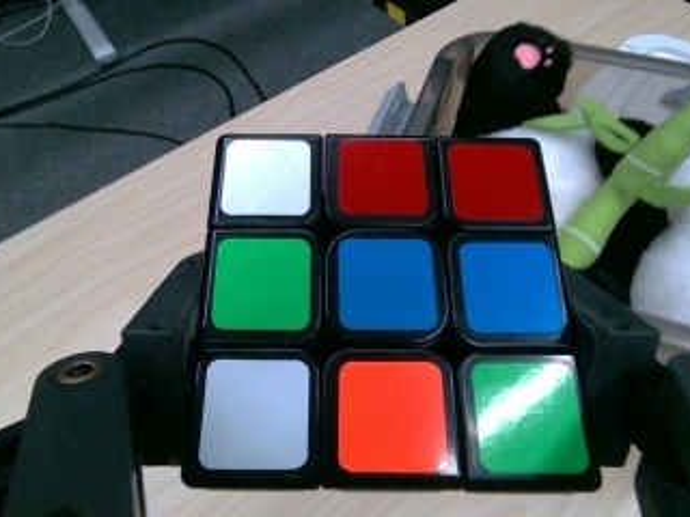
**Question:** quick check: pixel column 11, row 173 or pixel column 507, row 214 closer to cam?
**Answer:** pixel column 507, row 214

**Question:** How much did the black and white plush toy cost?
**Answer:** Can't tell from the photo.

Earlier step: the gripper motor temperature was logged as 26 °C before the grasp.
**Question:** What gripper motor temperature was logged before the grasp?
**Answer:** The gripper motor temperature was logged as 26 °C.

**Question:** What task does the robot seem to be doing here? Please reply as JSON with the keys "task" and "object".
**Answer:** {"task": "holding an object up in front of the camera", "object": "puzzle cube"}

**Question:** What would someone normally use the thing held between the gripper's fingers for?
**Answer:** It is a puzzle that people twist to try to get each side all one colour.

